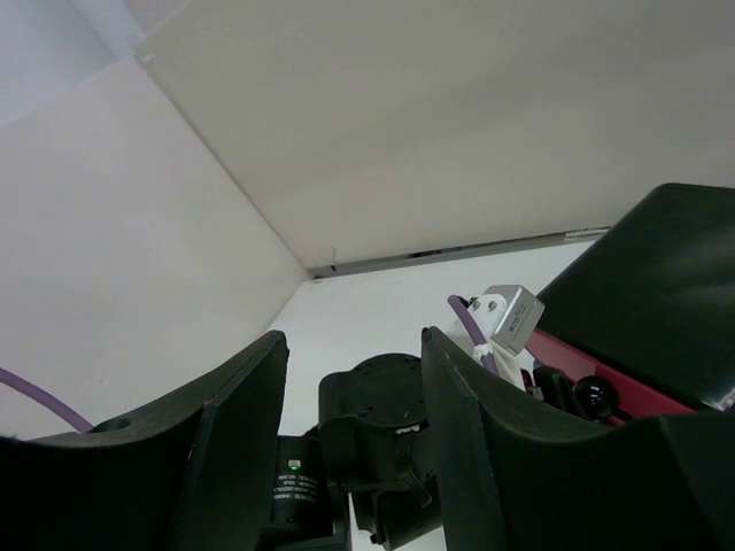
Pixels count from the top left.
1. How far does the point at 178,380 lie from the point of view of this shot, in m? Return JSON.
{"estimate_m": 0.85}
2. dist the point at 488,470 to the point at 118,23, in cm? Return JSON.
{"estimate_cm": 105}
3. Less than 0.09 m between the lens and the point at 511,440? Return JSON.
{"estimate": true}
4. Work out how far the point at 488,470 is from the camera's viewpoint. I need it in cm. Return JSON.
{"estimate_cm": 7}
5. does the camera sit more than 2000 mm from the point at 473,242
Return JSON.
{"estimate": false}
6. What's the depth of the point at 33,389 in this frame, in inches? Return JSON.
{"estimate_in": 27}
